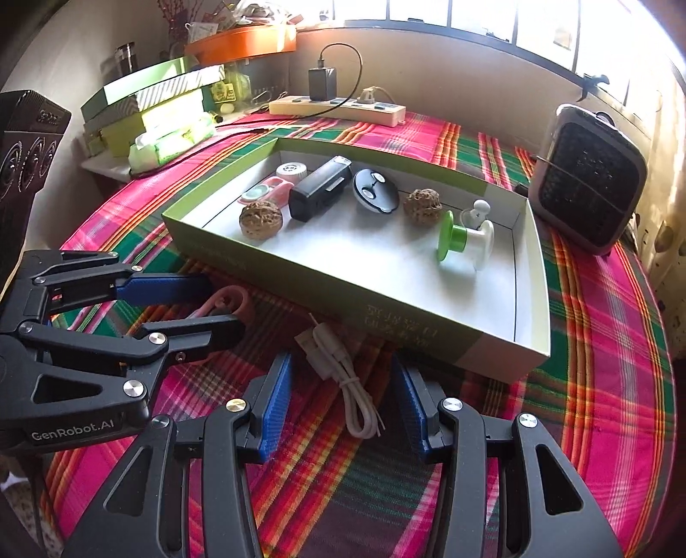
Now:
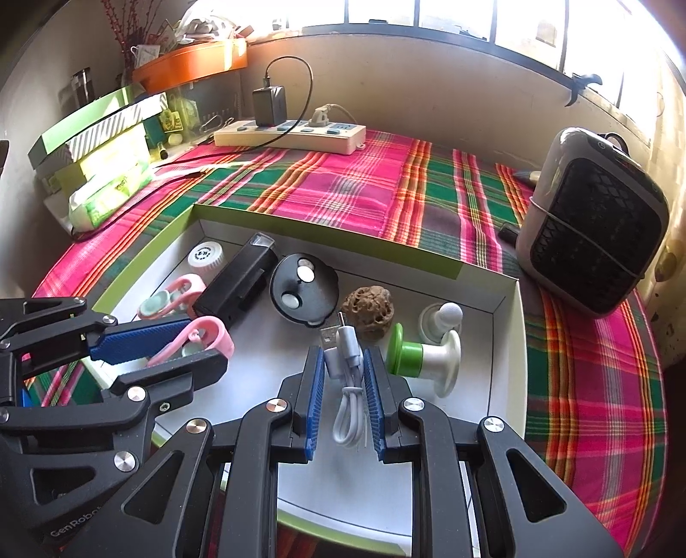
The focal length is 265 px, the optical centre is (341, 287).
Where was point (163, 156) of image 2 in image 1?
[218, 120]
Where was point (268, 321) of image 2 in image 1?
[346, 213]
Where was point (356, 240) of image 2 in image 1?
[412, 164]
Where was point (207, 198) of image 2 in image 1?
hidden
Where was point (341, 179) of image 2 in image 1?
[390, 140]
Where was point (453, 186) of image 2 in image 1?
[478, 156]
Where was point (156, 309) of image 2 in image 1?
[258, 196]
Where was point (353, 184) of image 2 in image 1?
[399, 144]
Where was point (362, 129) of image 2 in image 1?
[403, 109]
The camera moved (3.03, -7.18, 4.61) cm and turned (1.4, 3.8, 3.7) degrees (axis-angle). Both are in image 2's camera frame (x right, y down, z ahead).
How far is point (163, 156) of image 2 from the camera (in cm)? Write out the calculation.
Same point in image 1: (218, 120)
Lens distortion: too large to triangulate
Estimated depth ≈ 36.6 cm
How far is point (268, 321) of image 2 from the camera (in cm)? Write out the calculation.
Same point in image 1: (346, 213)
Lens distortion: small
With the camera's turn undone = (346, 213) rotated by (-1.4, -3.8, -3.7) degrees = (324, 220)
Shift in y = 220 − 321 = -101 px
Pixels from centre = 220 − 287 = -67 px
Depth = (focal length × move down − pixels from centre × move ahead) / shift = (265 × (-7.18) − (-67) × 4.61) / (-101) = (-1902.7 − (-308.87)) / (-101) = -1593.83 / (-101) = 15.8 cm
